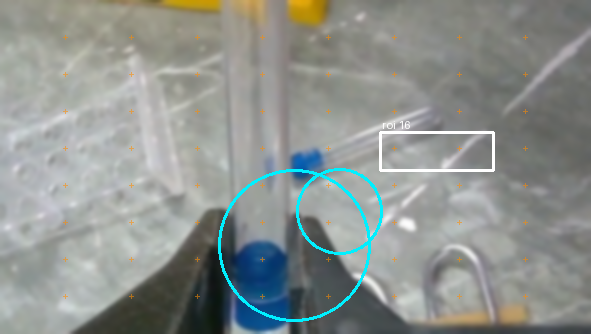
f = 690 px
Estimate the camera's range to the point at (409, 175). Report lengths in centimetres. 35.5 centimeters
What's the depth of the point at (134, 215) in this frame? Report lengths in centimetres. 38.2 centimeters
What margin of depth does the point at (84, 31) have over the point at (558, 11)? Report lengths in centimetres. 6.9 centimeters
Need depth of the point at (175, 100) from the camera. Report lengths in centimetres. 40.5 centimeters
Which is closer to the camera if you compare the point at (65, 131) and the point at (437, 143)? the point at (437, 143)
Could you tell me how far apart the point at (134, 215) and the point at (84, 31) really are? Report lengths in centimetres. 13.7 centimeters
